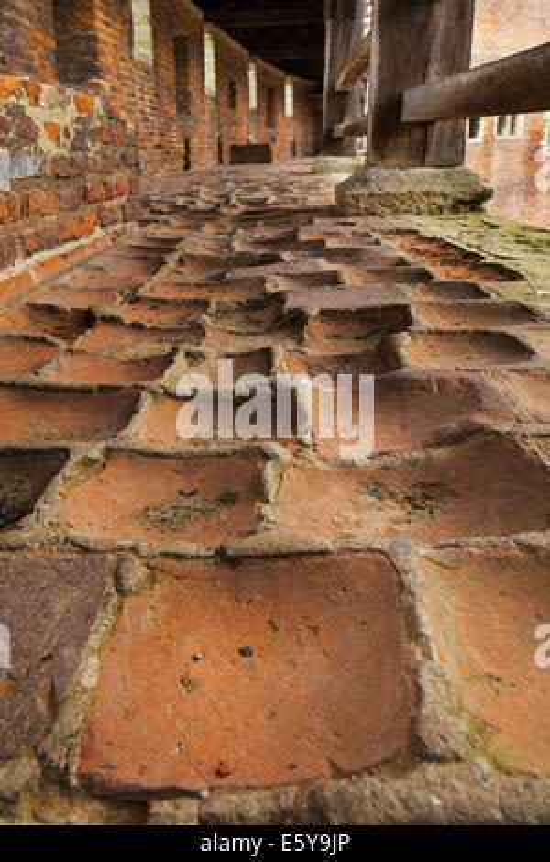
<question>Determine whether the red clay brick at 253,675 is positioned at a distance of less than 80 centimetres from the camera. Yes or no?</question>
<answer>yes</answer>
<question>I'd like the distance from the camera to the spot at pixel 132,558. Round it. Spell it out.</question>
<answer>fifty-eight centimetres</answer>
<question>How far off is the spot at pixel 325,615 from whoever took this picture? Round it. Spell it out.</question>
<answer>fifty-seven centimetres</answer>
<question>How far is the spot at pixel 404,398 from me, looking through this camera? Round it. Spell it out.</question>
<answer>sixty-three centimetres</answer>
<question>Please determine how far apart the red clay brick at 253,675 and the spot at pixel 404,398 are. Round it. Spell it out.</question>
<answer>twenty-three centimetres</answer>
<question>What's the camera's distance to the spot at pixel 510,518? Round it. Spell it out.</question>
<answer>fifty-nine centimetres</answer>
